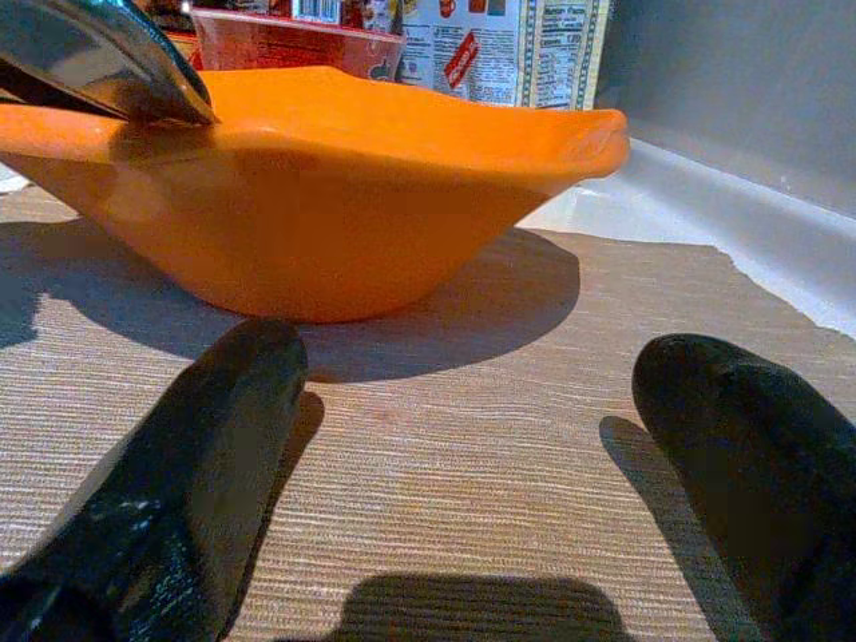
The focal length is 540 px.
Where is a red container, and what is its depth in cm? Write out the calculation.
Pixel: (236, 39)
Endpoints: (198, 38), (402, 51)
Apparent size = √((402 - 198)² + (51 - 38)²) = 204 px
Physical size ≈ 12.2 cm
Depth = focal length × physical size / apparent size = 540 × 12.2 / 204 = 32.3 cm
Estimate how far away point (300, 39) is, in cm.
29.8
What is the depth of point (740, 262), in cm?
26.5
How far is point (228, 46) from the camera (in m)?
0.31
